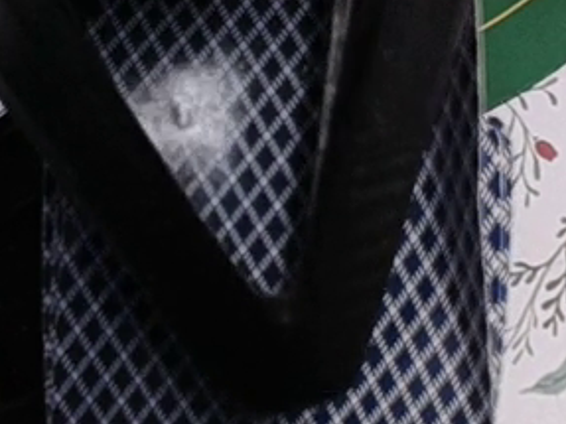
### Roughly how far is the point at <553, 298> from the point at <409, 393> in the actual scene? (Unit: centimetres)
~19.1 centimetres

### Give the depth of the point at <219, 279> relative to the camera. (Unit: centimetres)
~7.2 centimetres

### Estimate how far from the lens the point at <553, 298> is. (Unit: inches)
~9.7 inches

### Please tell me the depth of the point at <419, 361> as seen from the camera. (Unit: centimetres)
~7.7 centimetres

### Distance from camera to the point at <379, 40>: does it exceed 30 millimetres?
Yes

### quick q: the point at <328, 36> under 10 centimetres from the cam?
Yes

